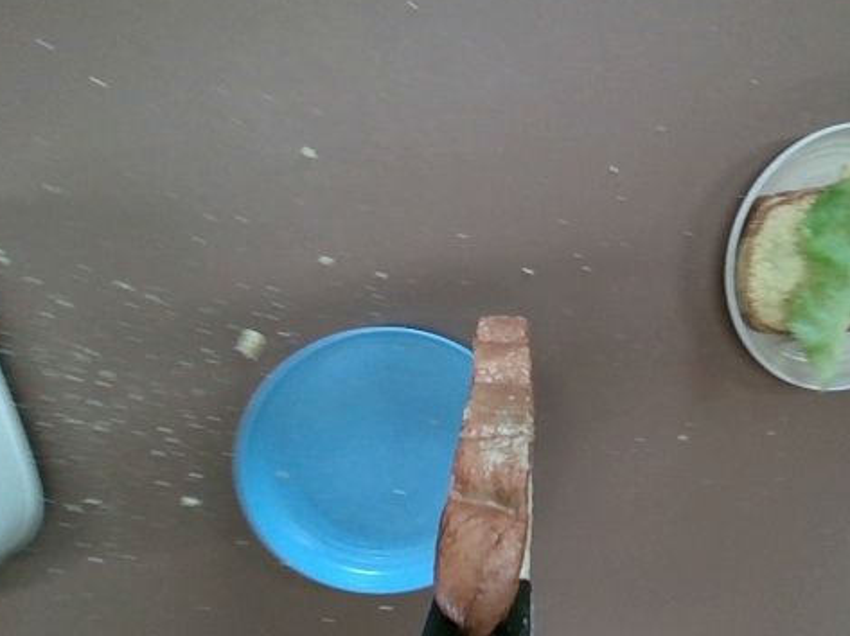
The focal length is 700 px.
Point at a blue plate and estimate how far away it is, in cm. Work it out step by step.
Position in the image: (349, 430)
Endpoints: (320, 581), (370, 327)
Size in pixels = sqrt((370 - 320)^2 + (581 - 327)^2) = 259 px
Real size ≈ 18.7 cm
Depth = focal length * real size / size in pixels = 700 * 18.7 / 259 = 50.5 cm
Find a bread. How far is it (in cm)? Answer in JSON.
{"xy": [773, 268], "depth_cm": 50.1}
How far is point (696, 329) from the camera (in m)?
0.525
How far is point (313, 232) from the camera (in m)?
0.454
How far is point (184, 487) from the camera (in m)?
0.479
